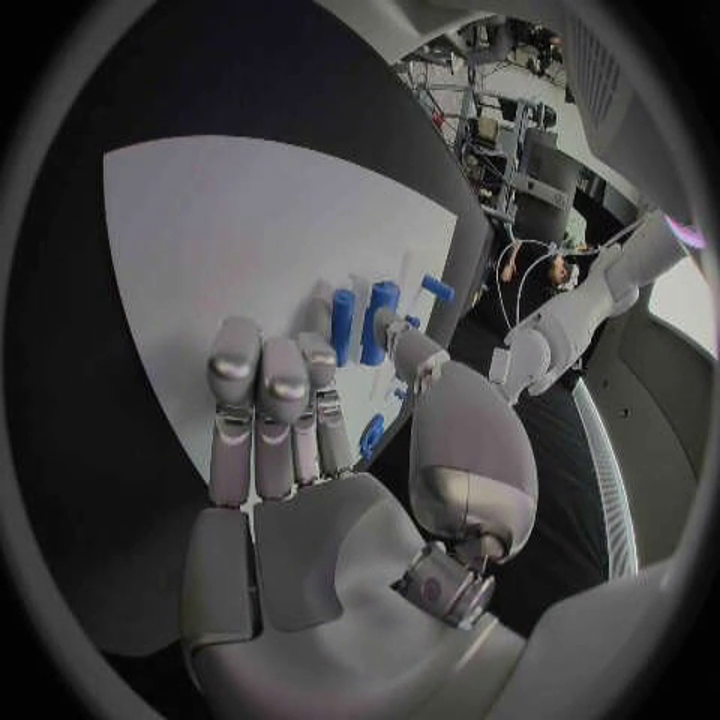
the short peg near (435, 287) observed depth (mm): 227
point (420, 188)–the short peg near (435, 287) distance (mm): 96
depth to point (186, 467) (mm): 100
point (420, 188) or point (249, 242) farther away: point (420, 188)
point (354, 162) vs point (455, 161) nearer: point (354, 162)
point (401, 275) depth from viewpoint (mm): 197
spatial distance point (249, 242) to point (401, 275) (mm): 153
